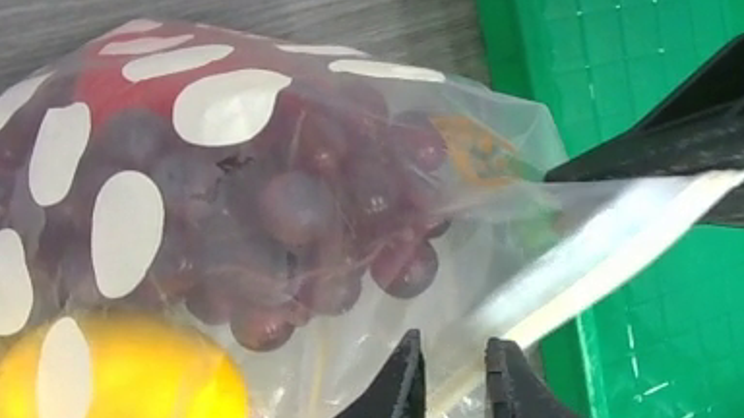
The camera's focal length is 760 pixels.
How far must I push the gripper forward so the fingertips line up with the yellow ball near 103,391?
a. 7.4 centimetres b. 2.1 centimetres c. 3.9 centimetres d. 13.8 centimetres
b
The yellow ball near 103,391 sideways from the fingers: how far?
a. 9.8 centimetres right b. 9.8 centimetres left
b
